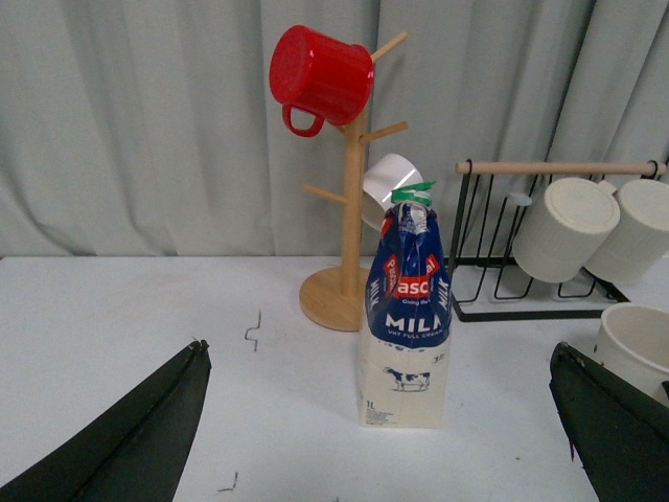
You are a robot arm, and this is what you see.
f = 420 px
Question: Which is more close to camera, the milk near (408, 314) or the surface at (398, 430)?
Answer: the milk near (408, 314)

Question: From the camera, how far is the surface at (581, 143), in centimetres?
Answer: 52.8 cm

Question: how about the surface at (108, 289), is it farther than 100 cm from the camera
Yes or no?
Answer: no

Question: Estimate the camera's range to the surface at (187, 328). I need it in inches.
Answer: 19.1 in

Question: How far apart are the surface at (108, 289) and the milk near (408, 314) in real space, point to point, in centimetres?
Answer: 42.7 cm

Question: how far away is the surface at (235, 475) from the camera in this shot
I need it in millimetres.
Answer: 336 mm

